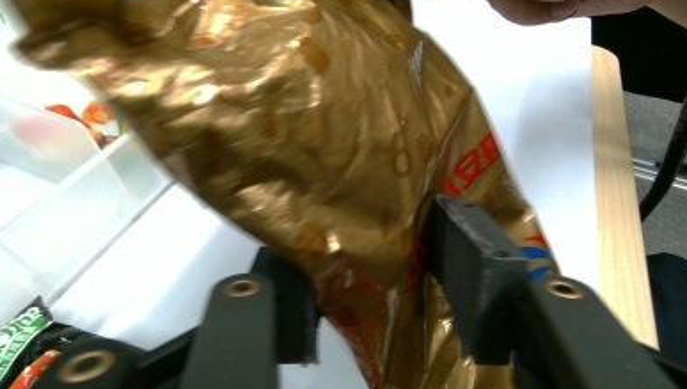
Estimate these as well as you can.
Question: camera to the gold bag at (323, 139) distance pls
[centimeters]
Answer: 7.0 centimeters

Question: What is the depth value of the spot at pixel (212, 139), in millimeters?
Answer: 62 millimeters

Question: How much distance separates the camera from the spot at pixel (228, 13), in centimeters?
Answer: 6.8 centimeters

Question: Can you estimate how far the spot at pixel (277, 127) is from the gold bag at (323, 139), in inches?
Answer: 0.3 inches

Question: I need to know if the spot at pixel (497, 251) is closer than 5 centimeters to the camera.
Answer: no

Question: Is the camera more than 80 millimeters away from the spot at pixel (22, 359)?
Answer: yes

